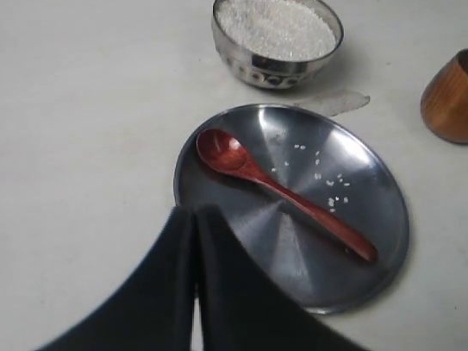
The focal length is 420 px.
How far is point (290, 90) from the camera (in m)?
0.484
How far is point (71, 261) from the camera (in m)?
0.321
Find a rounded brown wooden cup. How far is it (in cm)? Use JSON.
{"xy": [444, 103], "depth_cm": 43.1}
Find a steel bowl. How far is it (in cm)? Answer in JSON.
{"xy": [259, 71], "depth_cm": 42.4}
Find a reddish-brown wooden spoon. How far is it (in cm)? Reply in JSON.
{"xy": [221, 152], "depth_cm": 39.7}
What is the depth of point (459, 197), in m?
0.411
